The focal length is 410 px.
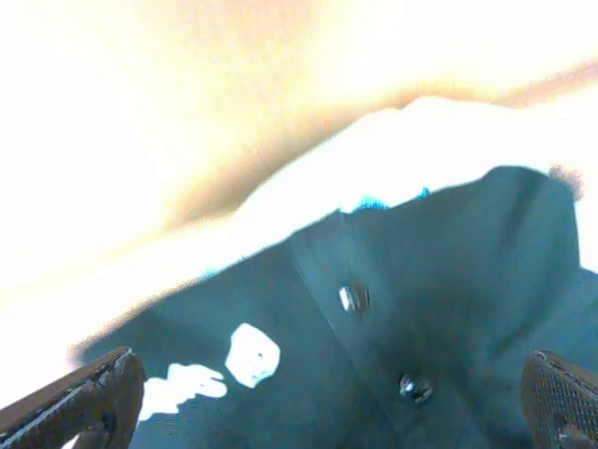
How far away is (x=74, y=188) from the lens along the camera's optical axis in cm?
26.3

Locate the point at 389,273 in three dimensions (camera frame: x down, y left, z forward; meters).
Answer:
(0.020, -0.037, 0.164)

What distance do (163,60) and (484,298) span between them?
0.585 feet

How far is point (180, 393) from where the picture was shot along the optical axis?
17.6 cm

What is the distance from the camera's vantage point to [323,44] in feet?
0.724

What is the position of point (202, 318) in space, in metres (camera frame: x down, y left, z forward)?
(0.044, 0.044, 0.192)

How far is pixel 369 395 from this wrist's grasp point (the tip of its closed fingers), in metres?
0.071

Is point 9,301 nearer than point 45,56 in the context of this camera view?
No

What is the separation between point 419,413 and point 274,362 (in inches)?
2.40

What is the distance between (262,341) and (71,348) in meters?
0.271

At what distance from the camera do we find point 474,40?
0.272m

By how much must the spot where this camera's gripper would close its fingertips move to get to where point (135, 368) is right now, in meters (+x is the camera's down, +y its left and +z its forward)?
(-0.001, 0.045, 0.002)

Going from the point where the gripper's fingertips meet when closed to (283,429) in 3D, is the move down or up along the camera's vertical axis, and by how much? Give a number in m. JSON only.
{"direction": "down", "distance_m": 0.046}

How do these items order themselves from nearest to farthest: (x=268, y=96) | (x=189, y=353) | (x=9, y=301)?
1. (x=189, y=353)
2. (x=268, y=96)
3. (x=9, y=301)

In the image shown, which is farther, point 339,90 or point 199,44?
point 339,90

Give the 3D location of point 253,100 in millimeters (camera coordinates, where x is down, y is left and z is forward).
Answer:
(-74, 26, 243)

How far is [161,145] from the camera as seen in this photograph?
0.825ft

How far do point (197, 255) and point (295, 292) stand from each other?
8.69 inches

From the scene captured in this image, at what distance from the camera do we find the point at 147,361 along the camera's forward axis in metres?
0.184

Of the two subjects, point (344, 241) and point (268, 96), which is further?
point (268, 96)

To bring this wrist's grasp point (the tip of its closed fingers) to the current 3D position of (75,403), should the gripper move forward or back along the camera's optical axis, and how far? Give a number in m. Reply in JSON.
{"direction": "back", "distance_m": 0.020}

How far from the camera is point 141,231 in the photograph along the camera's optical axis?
0.354 metres

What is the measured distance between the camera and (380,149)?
0.322 metres

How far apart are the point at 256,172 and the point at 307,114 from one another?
7.3 centimetres

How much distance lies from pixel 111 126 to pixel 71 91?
3.2 centimetres

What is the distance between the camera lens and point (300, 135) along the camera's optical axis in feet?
0.976

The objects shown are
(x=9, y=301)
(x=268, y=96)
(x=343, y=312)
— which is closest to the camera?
(x=343, y=312)
